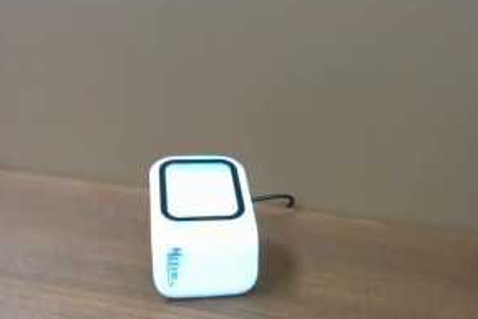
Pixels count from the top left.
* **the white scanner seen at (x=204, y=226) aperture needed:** 0.087 meters.
